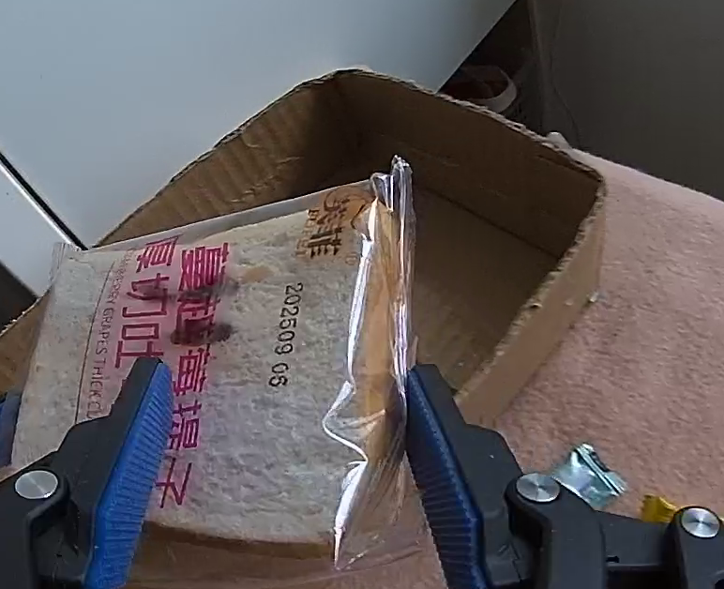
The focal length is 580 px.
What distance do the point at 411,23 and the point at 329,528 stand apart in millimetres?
475

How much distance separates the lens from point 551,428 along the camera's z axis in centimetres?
21.3

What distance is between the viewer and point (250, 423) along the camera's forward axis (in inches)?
4.28

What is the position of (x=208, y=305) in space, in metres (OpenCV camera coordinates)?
(-0.034, 0.003, 0.124)

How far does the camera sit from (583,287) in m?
0.215

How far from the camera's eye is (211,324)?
12.2 cm

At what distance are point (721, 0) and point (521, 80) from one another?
1.035 feet

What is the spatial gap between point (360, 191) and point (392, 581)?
14.8 cm

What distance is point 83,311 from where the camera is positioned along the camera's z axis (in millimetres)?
144

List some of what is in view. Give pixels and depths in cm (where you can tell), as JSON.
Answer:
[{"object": "yellow candy", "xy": [666, 514]}, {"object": "box", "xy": [549, 275]}, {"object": "bread bag", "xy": [220, 387], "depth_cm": 11.4}, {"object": "teal candy", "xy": [586, 472], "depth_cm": 19.5}]

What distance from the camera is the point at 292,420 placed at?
0.105 metres

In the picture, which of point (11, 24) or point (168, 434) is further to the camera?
point (11, 24)

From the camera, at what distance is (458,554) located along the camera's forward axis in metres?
0.077

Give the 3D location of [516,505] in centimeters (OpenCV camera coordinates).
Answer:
(2.3, 3.1, 7.9)

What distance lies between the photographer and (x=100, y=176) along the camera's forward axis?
0.310 metres

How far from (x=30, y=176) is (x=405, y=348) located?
25.7 centimetres

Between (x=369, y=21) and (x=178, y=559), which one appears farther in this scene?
(x=369, y=21)

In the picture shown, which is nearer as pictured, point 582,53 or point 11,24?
point 11,24
